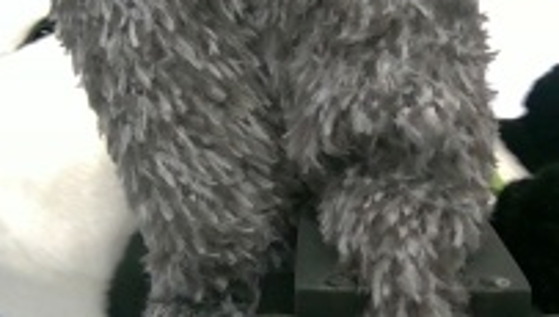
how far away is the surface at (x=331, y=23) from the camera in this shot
Approximately 97 mm.

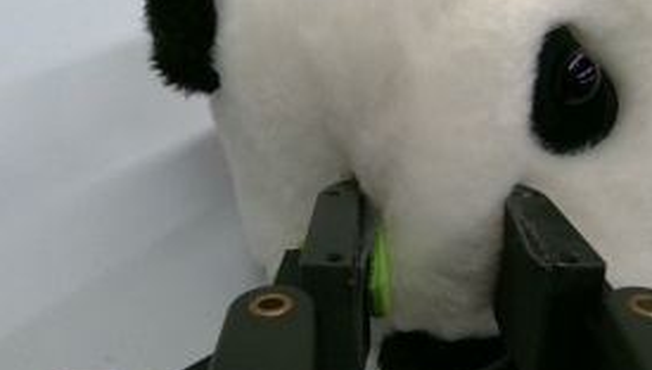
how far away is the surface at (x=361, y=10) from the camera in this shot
Approximately 111 mm.

